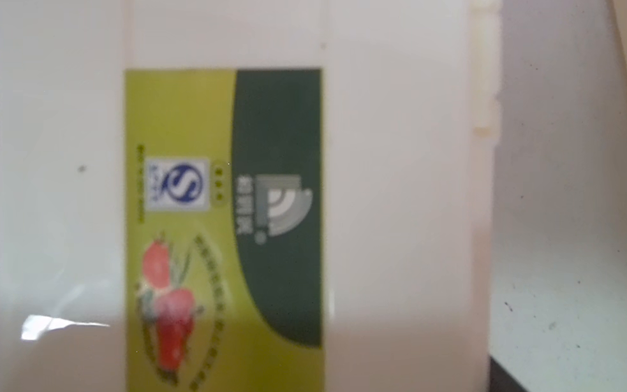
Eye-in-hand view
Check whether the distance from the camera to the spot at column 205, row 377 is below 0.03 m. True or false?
false
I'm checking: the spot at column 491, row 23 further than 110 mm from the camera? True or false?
false
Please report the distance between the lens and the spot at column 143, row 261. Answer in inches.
2.7 in
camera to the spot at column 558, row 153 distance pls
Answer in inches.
8.9 in
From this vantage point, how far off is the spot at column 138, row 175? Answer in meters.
0.066 m
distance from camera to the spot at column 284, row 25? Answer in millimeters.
65 mm
